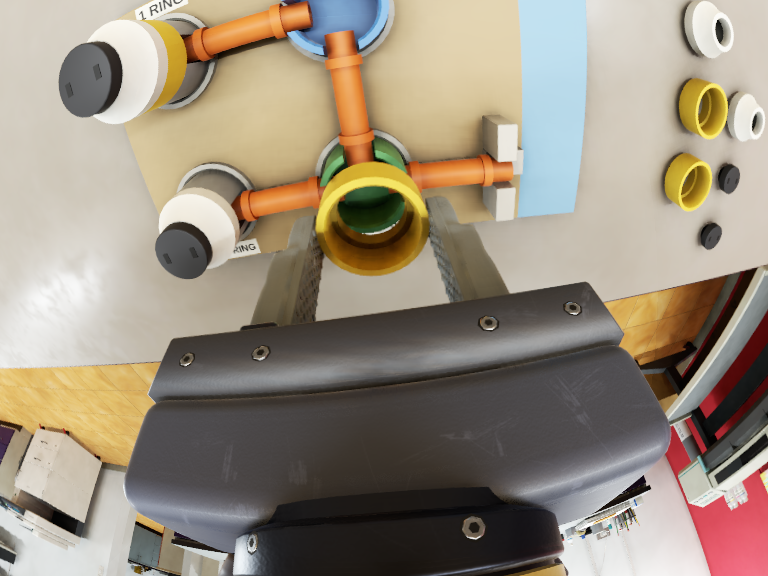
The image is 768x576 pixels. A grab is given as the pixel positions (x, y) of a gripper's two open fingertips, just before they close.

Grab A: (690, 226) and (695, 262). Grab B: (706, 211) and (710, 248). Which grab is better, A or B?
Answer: B

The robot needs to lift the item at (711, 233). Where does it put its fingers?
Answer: [[695, 250], [718, 213]]

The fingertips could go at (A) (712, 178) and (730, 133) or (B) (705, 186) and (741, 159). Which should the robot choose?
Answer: B

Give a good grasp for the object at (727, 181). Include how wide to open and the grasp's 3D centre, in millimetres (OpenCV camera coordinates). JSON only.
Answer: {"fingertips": [[715, 197], [732, 153]], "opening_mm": 53, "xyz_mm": [355, -117, 225]}

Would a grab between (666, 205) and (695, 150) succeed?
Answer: Yes

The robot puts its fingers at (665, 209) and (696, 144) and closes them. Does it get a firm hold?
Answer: Yes

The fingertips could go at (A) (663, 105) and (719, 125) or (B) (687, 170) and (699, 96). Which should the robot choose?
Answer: A

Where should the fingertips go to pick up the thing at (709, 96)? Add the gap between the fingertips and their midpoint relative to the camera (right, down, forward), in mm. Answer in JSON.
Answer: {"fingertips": [[687, 142], [702, 68]], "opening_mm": 71, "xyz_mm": [267, -156, 183]}

